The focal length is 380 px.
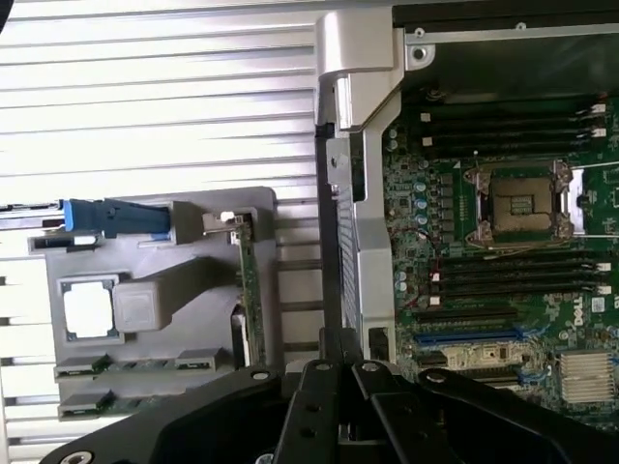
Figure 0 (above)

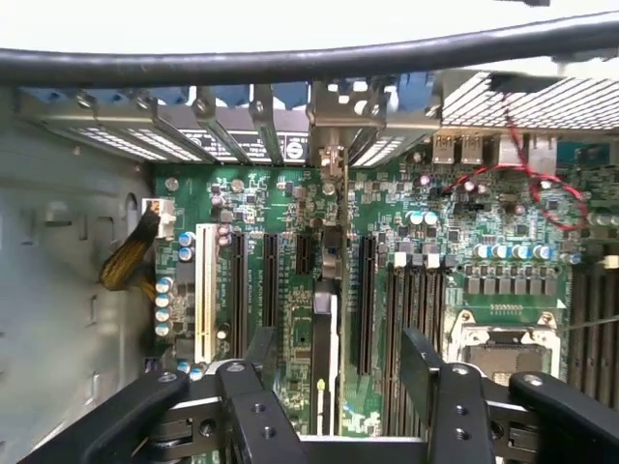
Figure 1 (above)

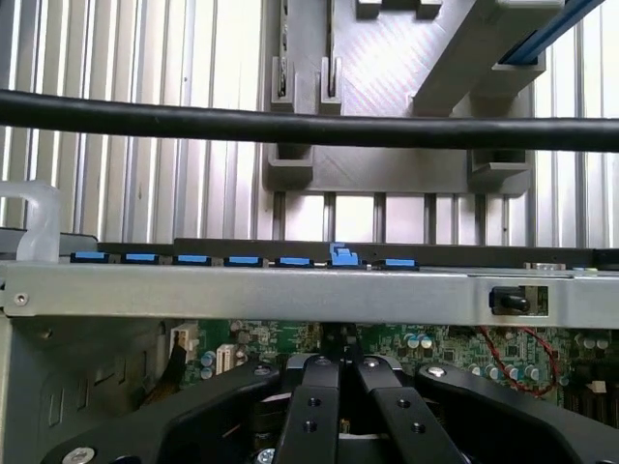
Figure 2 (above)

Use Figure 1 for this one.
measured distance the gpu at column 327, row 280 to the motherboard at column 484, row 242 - 4.9 inches
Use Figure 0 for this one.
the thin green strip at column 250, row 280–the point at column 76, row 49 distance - 11.0 inches
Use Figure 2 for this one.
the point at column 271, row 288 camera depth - 4.9 inches
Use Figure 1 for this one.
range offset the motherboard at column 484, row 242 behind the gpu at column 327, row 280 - 2.5 inches
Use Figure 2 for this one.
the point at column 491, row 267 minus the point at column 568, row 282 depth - 5.9 inches
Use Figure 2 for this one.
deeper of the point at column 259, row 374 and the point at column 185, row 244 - the point at column 185, row 244
